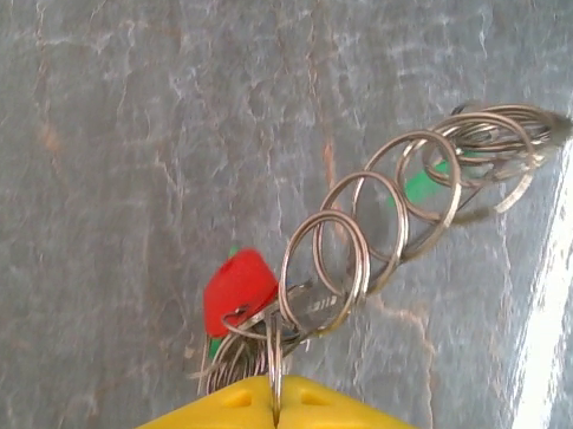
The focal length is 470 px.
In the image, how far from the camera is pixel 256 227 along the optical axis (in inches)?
10.04

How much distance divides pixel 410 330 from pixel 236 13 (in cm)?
20.0

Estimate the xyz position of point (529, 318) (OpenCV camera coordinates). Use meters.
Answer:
(0.120, 0.052, 0.232)

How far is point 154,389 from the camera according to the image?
0.831ft

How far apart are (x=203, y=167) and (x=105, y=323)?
106 mm

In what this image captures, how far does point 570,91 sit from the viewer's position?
0.24m

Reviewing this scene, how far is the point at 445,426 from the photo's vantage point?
0.23 metres

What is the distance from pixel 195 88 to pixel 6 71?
0.13 metres

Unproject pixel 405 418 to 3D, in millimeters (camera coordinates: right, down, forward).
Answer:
(61, 104, 234)

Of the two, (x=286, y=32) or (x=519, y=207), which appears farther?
(x=286, y=32)

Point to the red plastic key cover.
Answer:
(238, 287)

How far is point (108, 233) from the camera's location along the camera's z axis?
266 millimetres

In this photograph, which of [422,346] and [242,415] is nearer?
[242,415]

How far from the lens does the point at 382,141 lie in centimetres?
25.1

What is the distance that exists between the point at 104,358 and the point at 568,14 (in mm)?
310

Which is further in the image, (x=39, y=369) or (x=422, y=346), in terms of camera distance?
(x=39, y=369)

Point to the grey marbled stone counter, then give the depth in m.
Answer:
(559, 298), 0.231 m

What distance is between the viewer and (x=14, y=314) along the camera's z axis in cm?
26.9

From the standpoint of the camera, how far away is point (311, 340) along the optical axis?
245 millimetres
